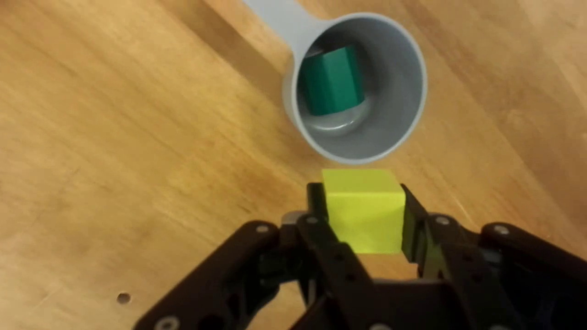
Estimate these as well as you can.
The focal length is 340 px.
[request] Tell me the distance between the surface at 11,91 and the green block at 333,81.
Options: 0.093 m | 0.197 m
[reply] 0.197 m
[request] Tell me how far into the scene the grey measuring cup at 406,105 sits, measured from the camera.
Options: 0.524 m | 0.802 m | 0.342 m | 0.224 m
[reply] 0.224 m
[request] Depth reading at the green block at 333,81?
Options: 0.136 m | 0.087 m | 0.056 m | 0.213 m
[reply] 0.213 m
[request] Camera distance of the yellow block at 365,224?
Options: 0.147 m | 0.071 m
[reply] 0.147 m
[request] distance the grey measuring cup at 406,105 and the yellow block at 365,224
Options: 0.110 m | 0.065 m
[reply] 0.110 m
